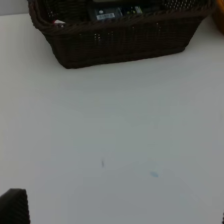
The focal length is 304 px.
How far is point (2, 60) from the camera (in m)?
0.546
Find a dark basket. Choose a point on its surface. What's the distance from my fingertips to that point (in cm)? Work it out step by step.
Where the fingertips would meet: pixel (126, 197), depth ≈ 12.4 cm
Dark basket: pixel (120, 40), depth ≈ 50.4 cm
Ahead = object depth - fingertip depth = 50.4 - 12.4 = 38.0 cm
Right of the fingertips ≈ 0.1 cm
Down from the fingertips ≈ -16.6 cm
Total distance = √(ahead² + right² + down²) = √(38.0² + 0.1² + (-16.6)²) = 41.5 cm
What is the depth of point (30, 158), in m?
0.431
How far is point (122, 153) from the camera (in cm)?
44.2
